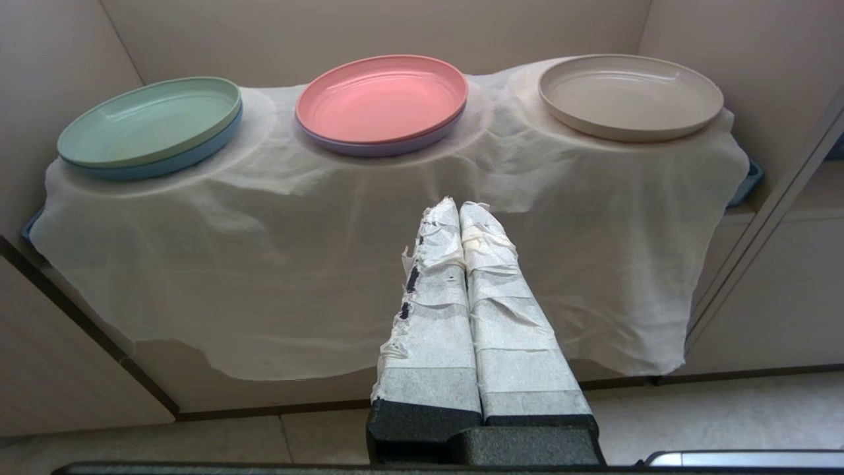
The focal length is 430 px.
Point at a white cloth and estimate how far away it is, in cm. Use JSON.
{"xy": [227, 256], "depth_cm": 42.0}
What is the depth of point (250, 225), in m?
0.42
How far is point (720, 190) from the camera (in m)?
0.44
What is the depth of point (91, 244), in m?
0.42
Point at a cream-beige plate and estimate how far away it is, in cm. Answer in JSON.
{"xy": [628, 97], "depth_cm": 49.6}
